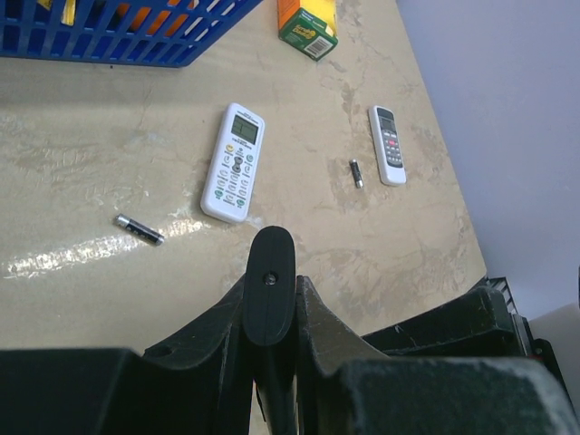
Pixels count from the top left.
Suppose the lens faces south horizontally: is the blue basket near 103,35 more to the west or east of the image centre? East
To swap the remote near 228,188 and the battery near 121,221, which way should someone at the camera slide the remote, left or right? Left
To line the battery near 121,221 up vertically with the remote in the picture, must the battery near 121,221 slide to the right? Yes
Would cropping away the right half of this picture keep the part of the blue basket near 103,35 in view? Yes
